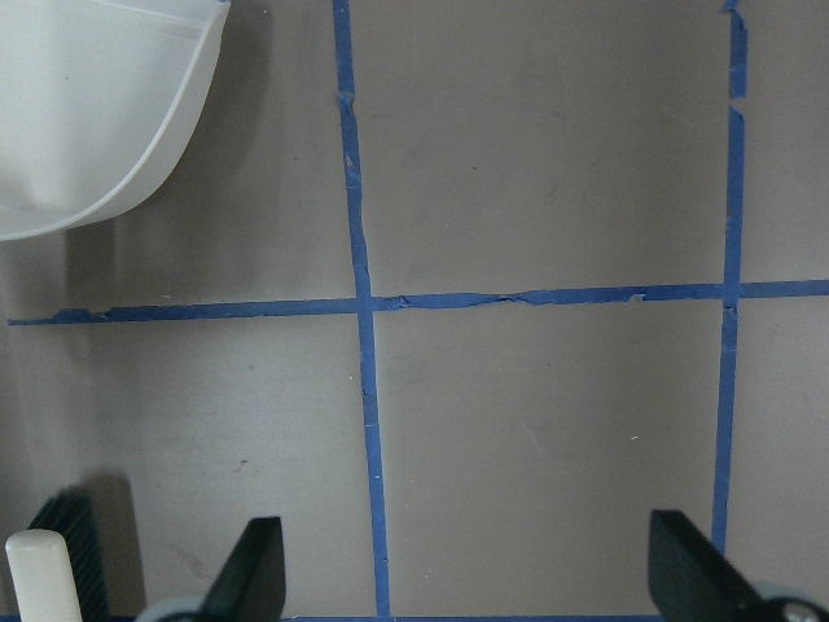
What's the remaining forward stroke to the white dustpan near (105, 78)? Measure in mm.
242

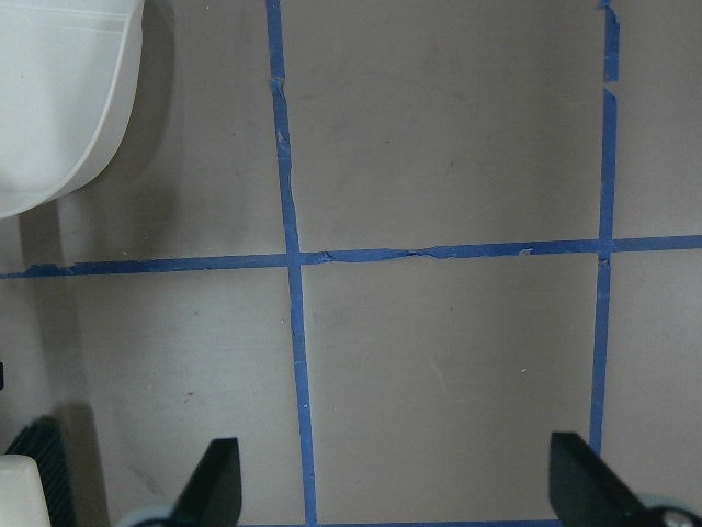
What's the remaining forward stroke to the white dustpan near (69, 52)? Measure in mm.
233

